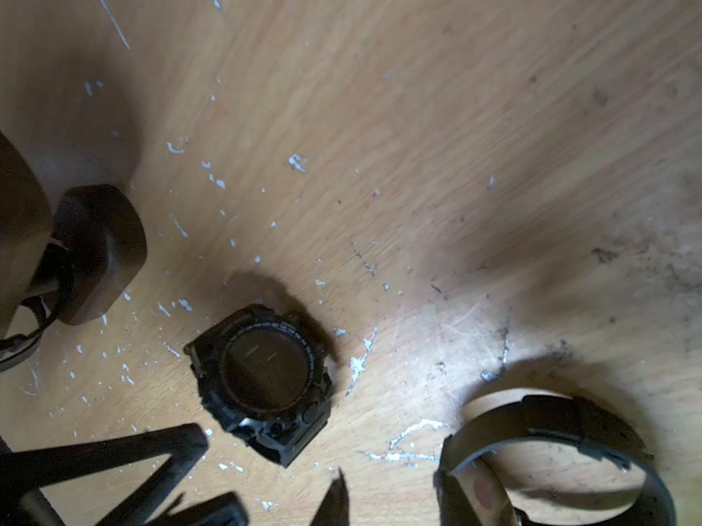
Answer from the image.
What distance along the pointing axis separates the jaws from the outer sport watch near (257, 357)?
5.6 cm.
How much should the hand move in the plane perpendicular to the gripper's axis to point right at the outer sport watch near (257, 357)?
5.4 cm left, 0.3 cm up.
